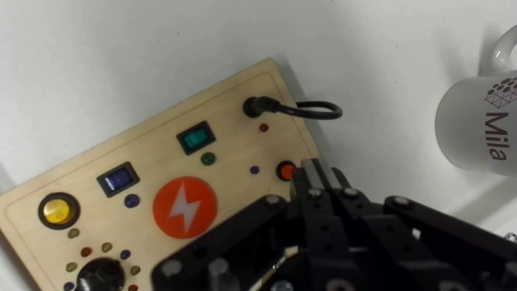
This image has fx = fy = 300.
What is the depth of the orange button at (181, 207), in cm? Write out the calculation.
Real size ≈ 4.0 cm
Opposite edges: (152, 207), (217, 207)
Size in pixels = 217 - 152 = 65 px
Distance = focal length × real size / size in pixels = 300 × 4.0 / 65 = 18.5 cm
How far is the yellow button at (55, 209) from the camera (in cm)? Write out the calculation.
Real size ≈ 1.6 cm
Opposite edges: (50, 200), (64, 224)
Size in pixels = √((64 - 50)² + (224 - 200)²) = 28 px
Distance = focal length × real size / size in pixels = 300 × 1.6 / 28 = 17.1 cm
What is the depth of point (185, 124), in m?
0.19
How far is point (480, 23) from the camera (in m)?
0.25
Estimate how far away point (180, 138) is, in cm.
18.6
